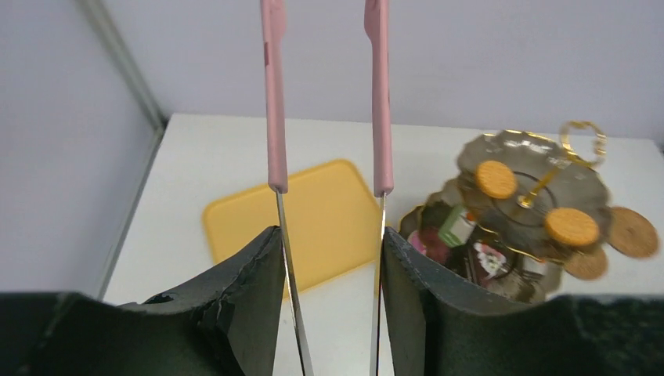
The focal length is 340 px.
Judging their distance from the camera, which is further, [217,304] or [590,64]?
[590,64]

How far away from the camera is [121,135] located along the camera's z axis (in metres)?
0.655

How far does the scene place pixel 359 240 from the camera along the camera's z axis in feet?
1.993

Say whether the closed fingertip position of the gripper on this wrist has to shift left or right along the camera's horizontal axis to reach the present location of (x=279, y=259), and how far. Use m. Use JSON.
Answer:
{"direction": "left", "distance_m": 0.020}

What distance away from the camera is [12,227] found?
41.5 cm

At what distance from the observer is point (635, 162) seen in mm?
731

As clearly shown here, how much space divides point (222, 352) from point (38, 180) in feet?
1.818

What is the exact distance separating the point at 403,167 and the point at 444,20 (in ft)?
0.902

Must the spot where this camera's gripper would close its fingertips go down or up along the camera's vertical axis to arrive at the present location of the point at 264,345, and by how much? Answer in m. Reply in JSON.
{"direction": "down", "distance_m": 0.029}

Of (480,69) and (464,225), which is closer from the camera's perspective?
(464,225)

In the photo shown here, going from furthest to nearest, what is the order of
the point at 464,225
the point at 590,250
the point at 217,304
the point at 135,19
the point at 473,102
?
the point at 473,102, the point at 135,19, the point at 464,225, the point at 590,250, the point at 217,304

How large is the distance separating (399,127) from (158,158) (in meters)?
0.516

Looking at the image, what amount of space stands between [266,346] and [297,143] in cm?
63.7

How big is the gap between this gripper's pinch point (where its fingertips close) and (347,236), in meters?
0.466

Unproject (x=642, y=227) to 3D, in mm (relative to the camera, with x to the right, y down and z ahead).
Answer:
(587, 68, 643)

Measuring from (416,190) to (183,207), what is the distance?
17.60 inches

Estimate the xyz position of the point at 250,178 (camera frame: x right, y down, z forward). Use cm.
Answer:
(-17.0, -2.7, 67.5)

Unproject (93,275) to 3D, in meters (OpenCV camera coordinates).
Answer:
(-0.403, 0.138, 0.557)

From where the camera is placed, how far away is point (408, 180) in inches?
26.85

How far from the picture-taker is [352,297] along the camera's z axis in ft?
1.825

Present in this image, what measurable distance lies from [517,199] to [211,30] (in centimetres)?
56.4

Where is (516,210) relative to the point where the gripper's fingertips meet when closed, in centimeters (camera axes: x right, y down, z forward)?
(20.1, 0.2, 22.5)

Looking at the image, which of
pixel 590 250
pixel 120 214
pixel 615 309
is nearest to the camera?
pixel 615 309

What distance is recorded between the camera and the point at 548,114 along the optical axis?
725 millimetres

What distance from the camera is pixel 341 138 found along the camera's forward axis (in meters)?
0.734

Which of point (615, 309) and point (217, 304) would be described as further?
point (217, 304)

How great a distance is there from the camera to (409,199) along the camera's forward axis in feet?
2.158
